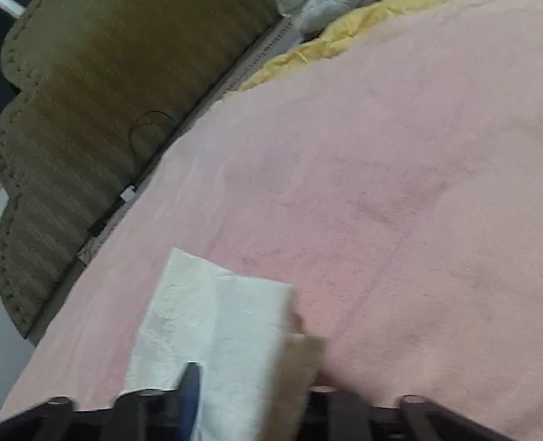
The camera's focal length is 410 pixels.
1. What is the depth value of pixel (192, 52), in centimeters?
Estimated at 150 centimeters.
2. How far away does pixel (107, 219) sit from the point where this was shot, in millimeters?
Maybe 1270 millimeters.
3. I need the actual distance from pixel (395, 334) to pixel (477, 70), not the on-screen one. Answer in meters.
0.17 meters or so.
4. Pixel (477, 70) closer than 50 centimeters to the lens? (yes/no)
yes
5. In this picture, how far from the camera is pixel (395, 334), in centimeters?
It's roughly 14 centimeters from the lens.
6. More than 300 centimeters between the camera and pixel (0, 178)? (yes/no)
no
